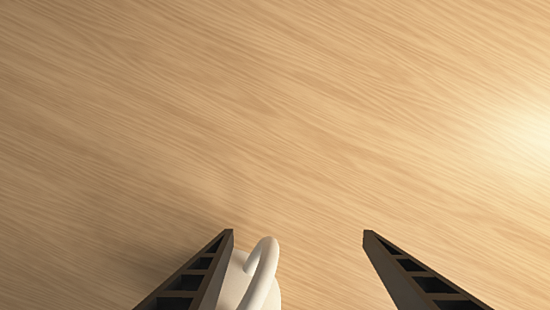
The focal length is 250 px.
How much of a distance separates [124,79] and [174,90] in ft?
0.116

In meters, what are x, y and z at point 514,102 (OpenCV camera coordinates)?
(0.163, -0.035, 0.171)

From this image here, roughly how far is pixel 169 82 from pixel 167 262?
133 millimetres

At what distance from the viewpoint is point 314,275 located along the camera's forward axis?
191 millimetres

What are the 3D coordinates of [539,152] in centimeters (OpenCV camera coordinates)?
(18.4, -0.1, 17.5)

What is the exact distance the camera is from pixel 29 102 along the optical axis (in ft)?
0.584

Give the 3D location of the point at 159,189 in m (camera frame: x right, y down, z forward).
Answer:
(-0.085, 0.026, 0.185)

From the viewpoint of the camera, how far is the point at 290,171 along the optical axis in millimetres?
181

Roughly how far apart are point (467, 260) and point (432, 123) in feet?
0.348

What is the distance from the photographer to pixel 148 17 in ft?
0.553

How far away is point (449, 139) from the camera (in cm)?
17.5

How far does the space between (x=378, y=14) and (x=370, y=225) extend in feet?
0.476

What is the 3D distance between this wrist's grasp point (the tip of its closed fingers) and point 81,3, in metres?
0.205

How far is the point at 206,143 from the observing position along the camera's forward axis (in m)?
0.179

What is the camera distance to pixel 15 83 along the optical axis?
176mm

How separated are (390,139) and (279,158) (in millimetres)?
79

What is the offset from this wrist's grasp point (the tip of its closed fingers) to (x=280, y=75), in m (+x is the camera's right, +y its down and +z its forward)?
(-0.007, -0.093, 0.053)

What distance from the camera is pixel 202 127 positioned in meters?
0.178

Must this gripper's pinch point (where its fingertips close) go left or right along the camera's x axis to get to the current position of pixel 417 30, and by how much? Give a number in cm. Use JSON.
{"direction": "right", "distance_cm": 8.3}

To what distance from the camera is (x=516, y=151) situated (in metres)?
0.175

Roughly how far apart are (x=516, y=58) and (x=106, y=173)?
0.967ft
